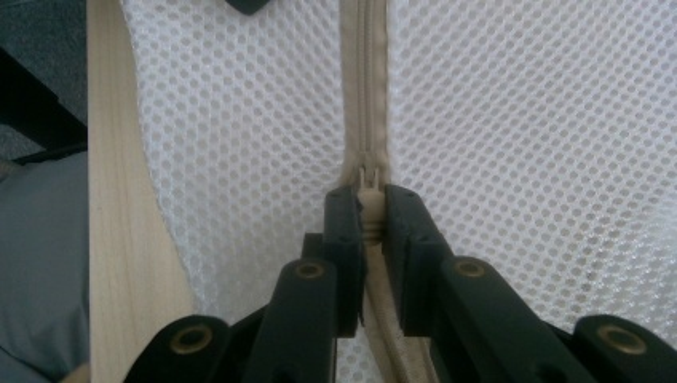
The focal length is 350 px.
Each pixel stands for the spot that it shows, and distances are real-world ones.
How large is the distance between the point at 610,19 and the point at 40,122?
445 mm

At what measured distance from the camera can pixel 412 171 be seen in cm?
11.6

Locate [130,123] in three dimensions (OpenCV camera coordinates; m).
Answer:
(-0.092, -0.030, 0.153)

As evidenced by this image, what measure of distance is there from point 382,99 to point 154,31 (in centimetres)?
7.4

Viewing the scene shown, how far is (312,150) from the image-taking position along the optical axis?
0.113 meters

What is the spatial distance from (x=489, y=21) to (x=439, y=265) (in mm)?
100

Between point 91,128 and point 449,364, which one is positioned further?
point 91,128

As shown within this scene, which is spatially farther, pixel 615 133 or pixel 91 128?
pixel 91 128

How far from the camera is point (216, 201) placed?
0.351ft

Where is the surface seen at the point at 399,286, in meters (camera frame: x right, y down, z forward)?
(0.014, 0.021, 0.078)

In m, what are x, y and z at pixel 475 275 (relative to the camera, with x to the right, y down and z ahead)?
(0.026, 0.016, 0.065)

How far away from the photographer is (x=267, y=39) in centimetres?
11.3

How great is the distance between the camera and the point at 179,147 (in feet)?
0.352

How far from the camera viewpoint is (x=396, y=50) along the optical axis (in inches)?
4.50

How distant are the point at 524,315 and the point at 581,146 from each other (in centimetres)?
10.3

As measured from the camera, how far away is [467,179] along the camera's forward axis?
12.1 cm

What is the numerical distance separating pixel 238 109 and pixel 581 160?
0.124 meters

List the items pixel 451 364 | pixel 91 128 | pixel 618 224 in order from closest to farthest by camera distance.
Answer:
pixel 451 364 < pixel 618 224 < pixel 91 128

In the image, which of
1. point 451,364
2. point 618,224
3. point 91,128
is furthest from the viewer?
point 91,128

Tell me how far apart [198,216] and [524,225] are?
0.106 m

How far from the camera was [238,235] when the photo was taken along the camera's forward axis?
0.348 feet

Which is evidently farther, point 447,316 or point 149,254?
point 149,254

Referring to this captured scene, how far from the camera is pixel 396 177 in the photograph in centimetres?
11.3
